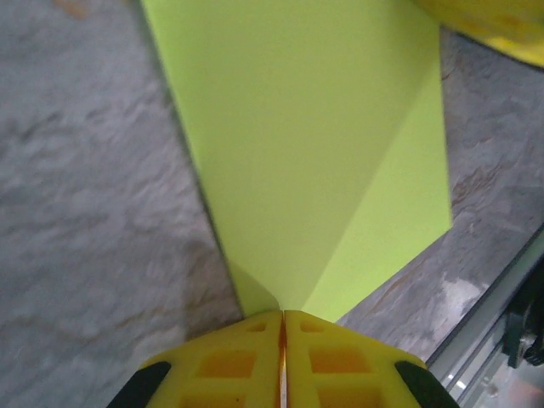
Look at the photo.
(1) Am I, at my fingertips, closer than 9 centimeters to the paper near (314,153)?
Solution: Yes
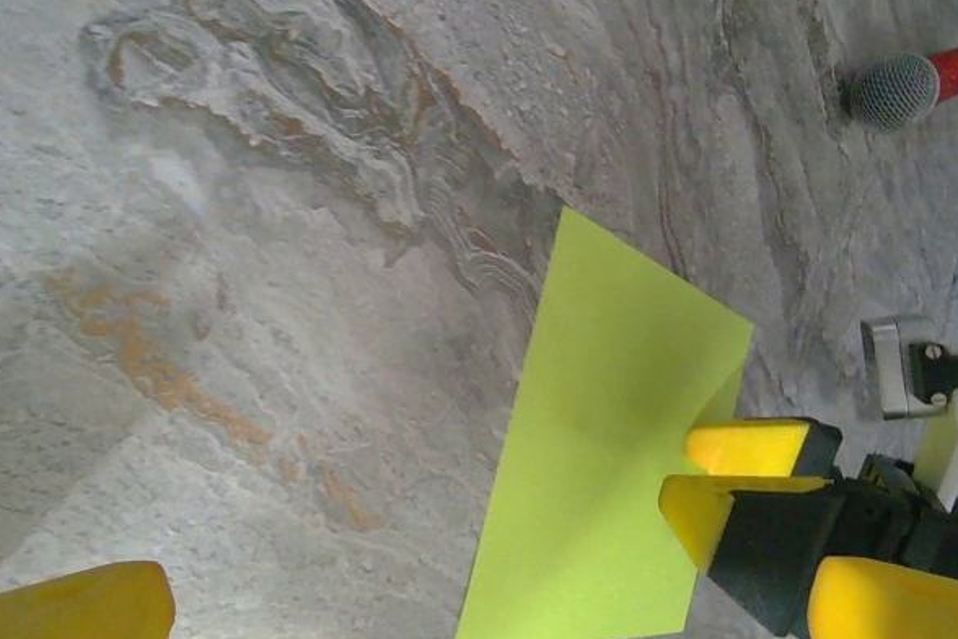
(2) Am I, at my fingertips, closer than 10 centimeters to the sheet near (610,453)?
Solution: No
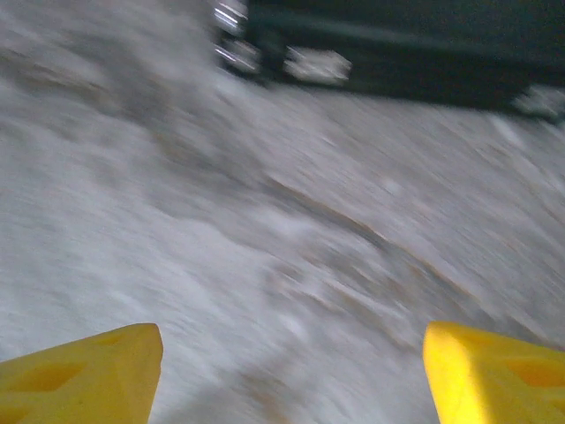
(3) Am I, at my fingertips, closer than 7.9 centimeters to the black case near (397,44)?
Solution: No
